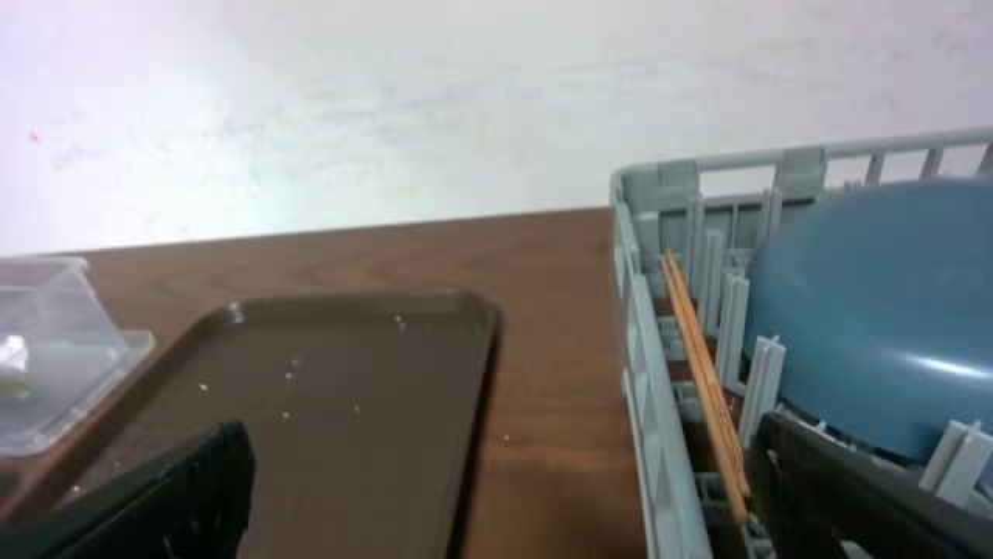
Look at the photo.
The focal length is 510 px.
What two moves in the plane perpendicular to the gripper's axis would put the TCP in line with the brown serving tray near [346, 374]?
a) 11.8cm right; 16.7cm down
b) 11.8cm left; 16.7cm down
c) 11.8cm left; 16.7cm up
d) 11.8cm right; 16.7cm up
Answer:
b
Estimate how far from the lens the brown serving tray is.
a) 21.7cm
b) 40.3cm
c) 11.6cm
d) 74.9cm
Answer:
b
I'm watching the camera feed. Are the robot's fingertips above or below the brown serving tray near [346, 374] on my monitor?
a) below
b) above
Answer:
a
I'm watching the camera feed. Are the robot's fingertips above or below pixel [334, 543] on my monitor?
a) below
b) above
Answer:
b
